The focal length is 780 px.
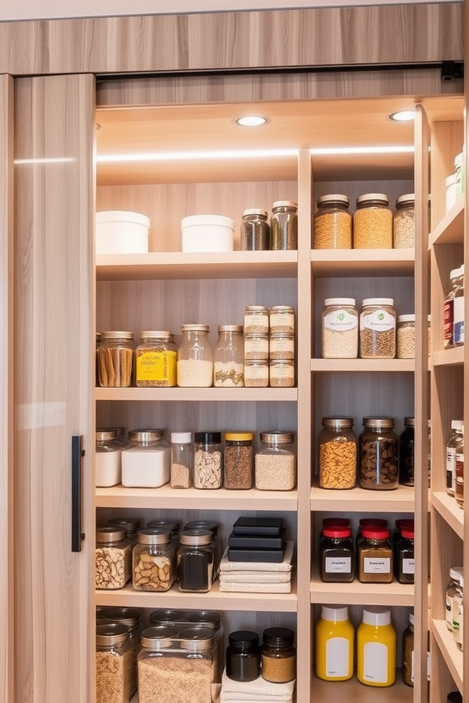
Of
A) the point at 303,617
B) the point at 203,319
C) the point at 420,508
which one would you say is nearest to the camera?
the point at 420,508

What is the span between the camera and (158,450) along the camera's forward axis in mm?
2596

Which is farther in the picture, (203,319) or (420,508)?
(203,319)

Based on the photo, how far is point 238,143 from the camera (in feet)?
8.05

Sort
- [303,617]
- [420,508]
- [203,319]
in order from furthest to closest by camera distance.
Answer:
[203,319] → [303,617] → [420,508]

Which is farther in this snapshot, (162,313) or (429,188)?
(162,313)

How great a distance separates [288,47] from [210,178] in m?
0.83

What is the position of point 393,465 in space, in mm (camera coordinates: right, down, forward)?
(523, 375, 2555)

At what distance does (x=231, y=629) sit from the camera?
282 centimetres

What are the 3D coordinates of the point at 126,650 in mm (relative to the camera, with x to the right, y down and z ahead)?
(-358, 990, 2492)

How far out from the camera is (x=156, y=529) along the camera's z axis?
2568mm

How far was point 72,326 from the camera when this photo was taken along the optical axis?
2075mm

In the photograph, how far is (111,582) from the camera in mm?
2504

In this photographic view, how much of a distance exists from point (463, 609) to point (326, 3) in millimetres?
1509

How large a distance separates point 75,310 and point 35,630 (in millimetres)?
870

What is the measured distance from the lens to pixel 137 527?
2.77 meters

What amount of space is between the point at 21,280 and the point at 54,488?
0.57 meters

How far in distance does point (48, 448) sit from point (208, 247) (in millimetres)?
886

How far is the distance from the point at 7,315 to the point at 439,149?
1.35 meters

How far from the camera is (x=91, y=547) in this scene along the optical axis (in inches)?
81.1

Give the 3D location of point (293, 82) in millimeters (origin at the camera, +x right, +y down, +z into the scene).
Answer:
(150, -691, 2082)

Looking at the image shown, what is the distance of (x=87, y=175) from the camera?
2092mm

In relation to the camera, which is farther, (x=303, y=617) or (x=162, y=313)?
(x=162, y=313)
